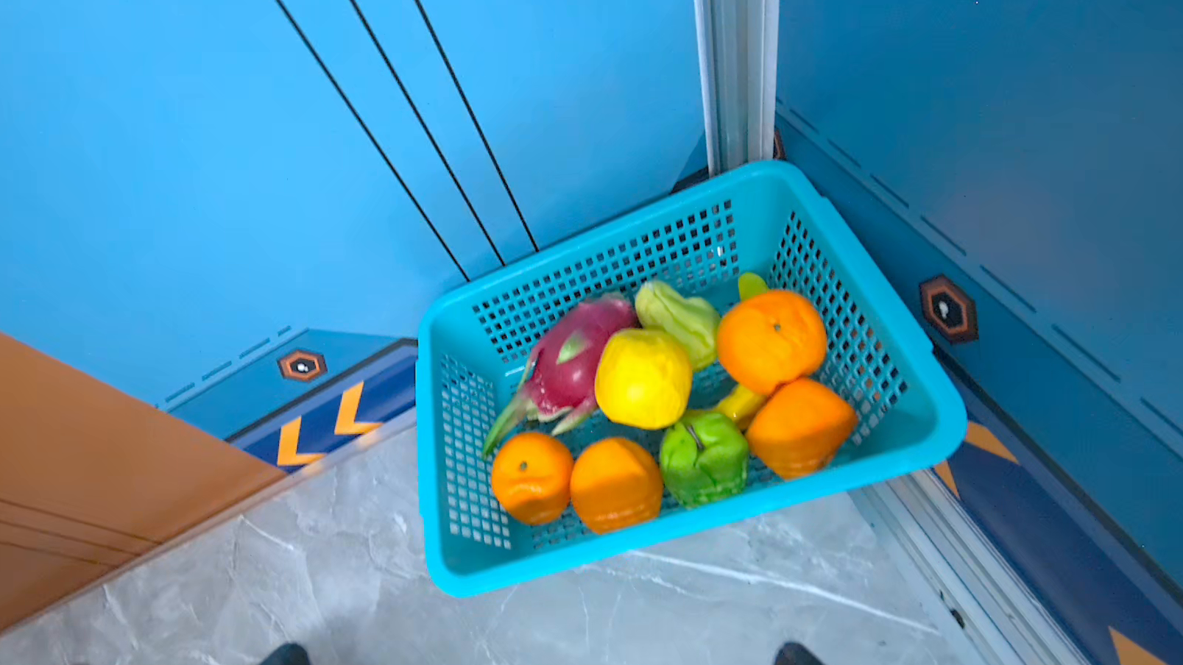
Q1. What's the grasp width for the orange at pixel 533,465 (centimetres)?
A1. A gripper closing on the orange at pixel 533,465 needs an opening of about 6.7 cm.

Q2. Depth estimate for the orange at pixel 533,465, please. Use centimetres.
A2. From where the picture was taken, the orange at pixel 533,465 is about 41.9 cm away.

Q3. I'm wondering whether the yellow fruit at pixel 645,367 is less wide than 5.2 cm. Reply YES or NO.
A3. NO.

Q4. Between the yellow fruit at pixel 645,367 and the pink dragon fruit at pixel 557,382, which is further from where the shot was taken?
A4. Seen from the camera, of the pink dragon fruit at pixel 557,382 and the yellow fruit at pixel 645,367 the further one is the pink dragon fruit.

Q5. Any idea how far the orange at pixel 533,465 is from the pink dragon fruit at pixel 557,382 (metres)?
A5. The straight-line distance between the orange at pixel 533,465 and the pink dragon fruit at pixel 557,382 is 0.070 m.

